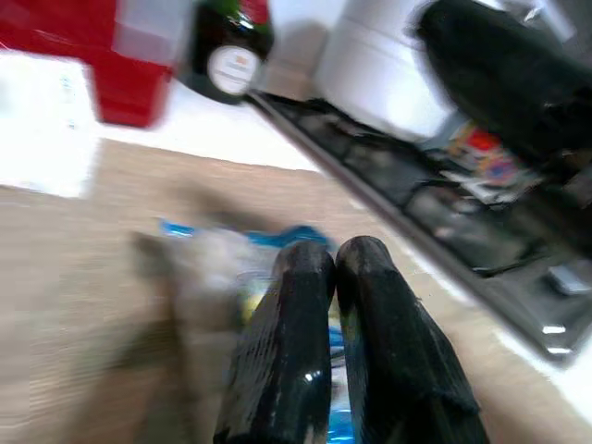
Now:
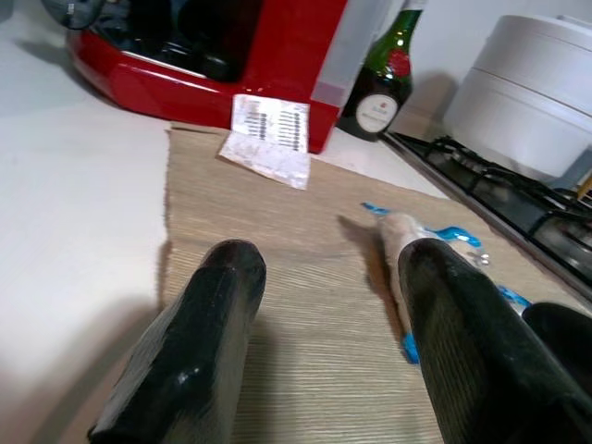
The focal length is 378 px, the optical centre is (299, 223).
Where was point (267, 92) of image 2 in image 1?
[30, 43]
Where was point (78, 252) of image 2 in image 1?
out of view
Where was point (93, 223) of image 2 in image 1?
out of view
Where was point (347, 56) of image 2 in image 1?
out of view
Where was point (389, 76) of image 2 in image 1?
[244, 23]
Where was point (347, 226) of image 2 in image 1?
[146, 250]
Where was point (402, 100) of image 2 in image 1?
[265, 53]
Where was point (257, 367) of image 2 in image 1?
out of view
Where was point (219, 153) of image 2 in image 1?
out of view
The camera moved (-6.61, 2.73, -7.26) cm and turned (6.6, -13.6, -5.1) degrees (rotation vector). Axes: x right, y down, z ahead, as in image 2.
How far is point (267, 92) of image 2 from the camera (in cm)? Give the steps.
Match in image 1: (30, 43)
Lens distortion: small
Corrected for the turn = (30, 43) rotated by (-6.6, 13.6, 5.1) degrees = (168, 95)
Parallax in x = 168 - 267 = -99 px
Pixels from centre = 168 - 299 = -131 px
Depth = (focal length · move right - pixels from centre · move ahead) / parallax = (378 · (-6.61) - (-131) · (-7.26)) / (-99) = (-2498.58 - 951.06) / (-99) = -3449.64 / (-99) = 34.8 cm
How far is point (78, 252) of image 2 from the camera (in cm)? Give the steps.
Match in image 1: out of view, so can't triangulate
Depth by eye ≈ 15.9 cm
